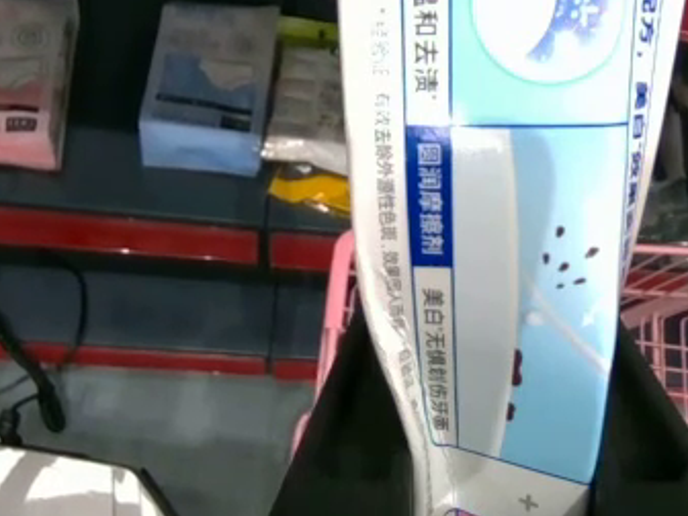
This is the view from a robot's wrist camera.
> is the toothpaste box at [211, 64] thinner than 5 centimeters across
No.
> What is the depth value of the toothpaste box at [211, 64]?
About 653 millimeters.
